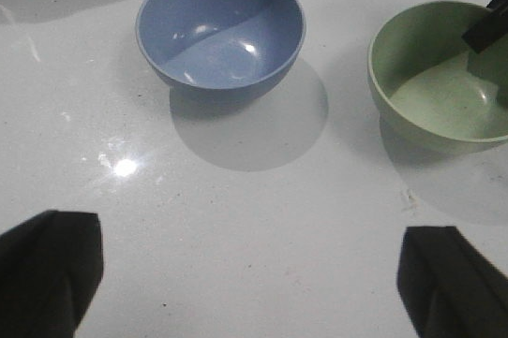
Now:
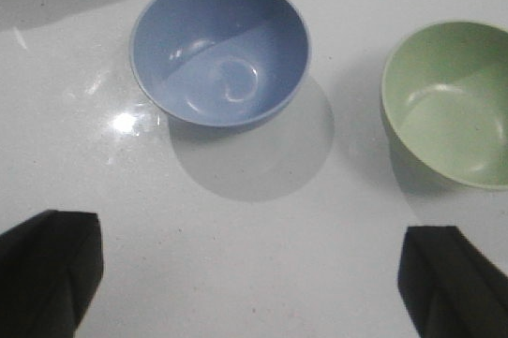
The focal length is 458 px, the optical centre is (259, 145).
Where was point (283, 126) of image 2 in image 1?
[279, 104]
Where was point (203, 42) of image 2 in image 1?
[205, 27]
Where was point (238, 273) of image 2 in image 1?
[236, 235]
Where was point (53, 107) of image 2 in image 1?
[62, 88]
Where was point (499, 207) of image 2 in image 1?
[488, 174]
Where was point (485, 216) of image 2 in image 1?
[475, 182]
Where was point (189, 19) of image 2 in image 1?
[191, 7]
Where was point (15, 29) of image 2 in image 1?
[29, 22]
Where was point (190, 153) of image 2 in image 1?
[191, 127]
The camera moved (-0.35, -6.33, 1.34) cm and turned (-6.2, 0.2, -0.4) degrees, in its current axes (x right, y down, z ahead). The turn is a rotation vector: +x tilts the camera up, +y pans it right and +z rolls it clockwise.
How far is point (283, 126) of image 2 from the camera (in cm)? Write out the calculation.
Match in image 1: (279, 104)
Lens distortion: small
Without the rotation = (279, 104) rotated by (6.2, -0.2, 0.4) degrees = (278, 54)
Disparity in y = 54 − 126 = -72 px
Pixels from centre = 54 − 145 = -91 px
Depth = (focal length × move down − pixels from centre × move ahead) / disparity = (458 × (-6.33) − (-91) × 1.34) / (-72) = (-2899.14 − (-121.94)) / (-72) = -2777.2 / (-72) = 38.6 cm
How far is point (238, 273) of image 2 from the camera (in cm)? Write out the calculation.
Match in image 1: (236, 235)
Lens distortion: small
Without the rotation = (236, 235) rotated by (6.2, -0.2, 0.4) degrees = (234, 184)
Disparity in y = 184 − 273 = -89 px
Pixels from centre = 184 − 145 = 39 px
Depth = (focal length × move down − pixels from centre × move ahead) / disparity = (458 × (-6.33) − 39 × 1.34) / (-89) = (-2899.14 − 52.26) / (-89) = -2951.4 / (-89) = 33.2 cm
